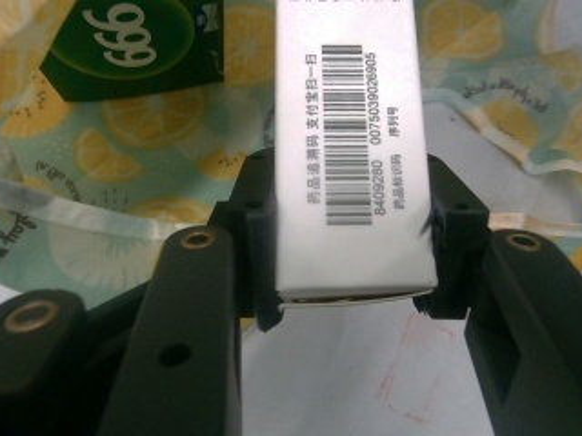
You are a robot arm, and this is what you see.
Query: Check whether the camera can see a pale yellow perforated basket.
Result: no
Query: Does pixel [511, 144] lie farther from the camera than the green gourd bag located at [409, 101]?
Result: no green gourd bag in this image
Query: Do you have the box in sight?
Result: yes
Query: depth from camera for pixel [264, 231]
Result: ~8.4 cm
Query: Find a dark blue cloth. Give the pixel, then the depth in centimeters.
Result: no dark blue cloth visible
